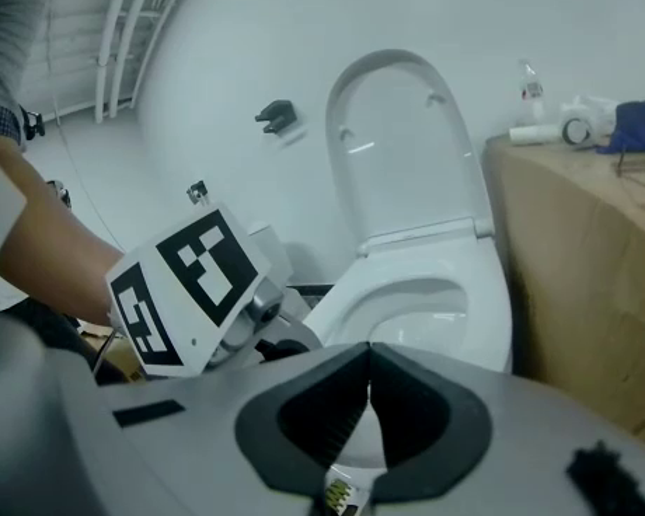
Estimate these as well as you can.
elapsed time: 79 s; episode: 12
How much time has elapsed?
79 seconds have elapsed.
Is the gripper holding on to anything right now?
No, there's nothing visible between its dark fingers except the view behind them.
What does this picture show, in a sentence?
It shows a gripper's view of an open white toilet, with a person's arm and a marker-covered device on the left and a brown box-like surface on the right.
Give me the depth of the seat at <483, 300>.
29.5 centimetres
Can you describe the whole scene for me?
A white toilet with its lid raised stands against a plain white wall, with a brown box-like surface beside it holding a clear bottle and some other items. On the left, a person's arm reaches toward a white device covered with black-and-white square markers. A grey gripper with dark fingers fills the bottom of the view.
